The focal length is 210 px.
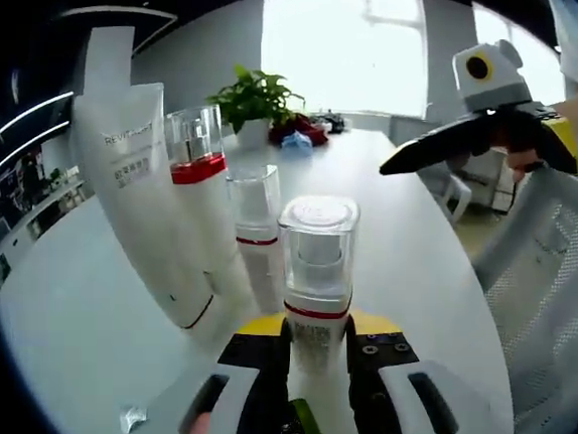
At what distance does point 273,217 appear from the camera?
0.127 m

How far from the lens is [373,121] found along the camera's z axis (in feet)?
6.064

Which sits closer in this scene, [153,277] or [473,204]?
[153,277]

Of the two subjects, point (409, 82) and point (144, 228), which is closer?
point (144, 228)

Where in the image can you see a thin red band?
(258, 243)

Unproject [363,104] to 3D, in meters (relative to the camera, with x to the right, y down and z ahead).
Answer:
(0.709, -1.138, 1.822)

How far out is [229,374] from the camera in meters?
0.056

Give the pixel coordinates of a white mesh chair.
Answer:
(552, 278)

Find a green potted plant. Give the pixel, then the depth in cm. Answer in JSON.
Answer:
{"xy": [253, 99], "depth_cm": 69.7}

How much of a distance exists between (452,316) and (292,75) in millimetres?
2321

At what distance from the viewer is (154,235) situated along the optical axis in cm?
9.7

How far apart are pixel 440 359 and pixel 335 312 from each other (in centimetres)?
12.4

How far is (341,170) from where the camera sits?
1.726 ft

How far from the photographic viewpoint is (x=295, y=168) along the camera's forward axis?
1.830 ft

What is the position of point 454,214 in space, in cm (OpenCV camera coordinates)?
(91.8, -1.9, 92.6)

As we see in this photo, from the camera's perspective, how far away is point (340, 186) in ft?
1.391

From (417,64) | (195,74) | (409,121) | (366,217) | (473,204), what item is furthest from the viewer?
(195,74)

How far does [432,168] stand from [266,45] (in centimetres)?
203.7

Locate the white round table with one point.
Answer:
(89,318)

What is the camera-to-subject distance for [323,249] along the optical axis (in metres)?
0.070

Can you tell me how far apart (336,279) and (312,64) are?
2.297m
